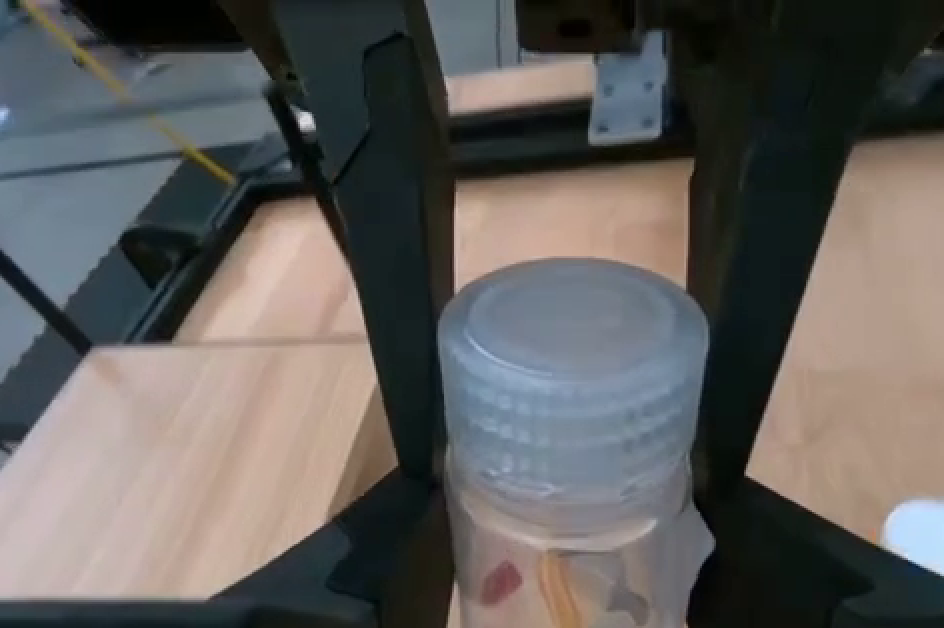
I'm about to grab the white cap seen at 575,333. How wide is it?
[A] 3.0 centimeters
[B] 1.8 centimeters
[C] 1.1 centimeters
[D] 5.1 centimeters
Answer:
[A]
